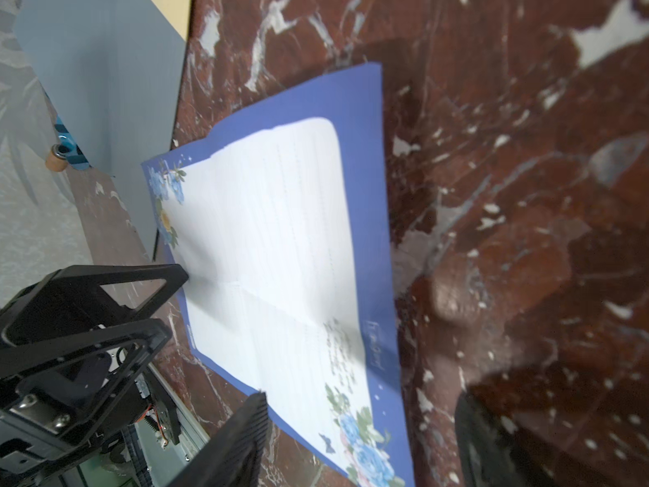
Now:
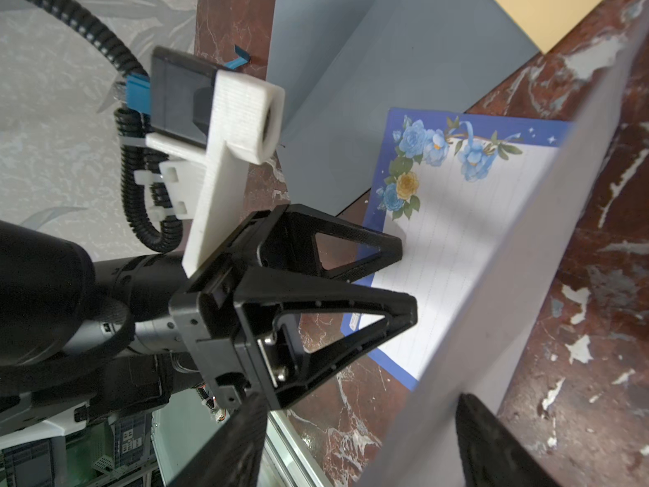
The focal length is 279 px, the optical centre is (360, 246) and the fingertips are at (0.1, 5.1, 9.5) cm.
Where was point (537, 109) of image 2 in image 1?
[204, 91]
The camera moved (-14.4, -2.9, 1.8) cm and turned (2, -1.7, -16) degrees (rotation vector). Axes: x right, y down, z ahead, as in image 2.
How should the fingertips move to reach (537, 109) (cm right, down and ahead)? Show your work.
In image 1: (204, 91)
Lens distortion: small
With the camera's turn undone = (204, 91) rotated by (-2, 1.7, 16) degrees = (263, 71)
Parallax in x = 263 − 537 = -274 px
Pixels from centre = 263 − 360 = -97 px
Depth = (focal length × move right − pixels from centre × move ahead) / parallax = (279 × (-14.4) − (-97) × 1.8) / (-274) = (-4017.6 − (-174.6)) / (-274) = -3843 / (-274) = 14.0 cm
Right of the camera ≈ 9.0 cm
Down from the camera ≈ -6.5 cm
From the fingertips = (right, down, depth) − fingertips = (9.0, -6.5, 14.0) − (0.1, 5.1, 9.5) = (8.9, -11.6, 4.5) cm
If I closed now, would that point be between the fingertips? no
